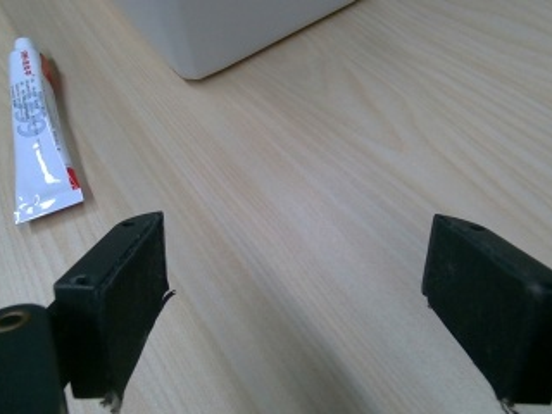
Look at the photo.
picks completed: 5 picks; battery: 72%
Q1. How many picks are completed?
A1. 5 picks

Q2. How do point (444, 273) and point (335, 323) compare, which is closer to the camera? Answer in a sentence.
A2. Point (444, 273) is closer.

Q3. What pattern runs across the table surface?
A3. It has a streaky grain pattern running across it.

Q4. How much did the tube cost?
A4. The photo doesn't show what the tube cost, so I can't tell.

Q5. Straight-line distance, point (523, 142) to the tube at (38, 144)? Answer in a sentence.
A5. My estimate is 25.6 cm.

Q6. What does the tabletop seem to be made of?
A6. It seems to be made of light wood or a wood-look laminate.

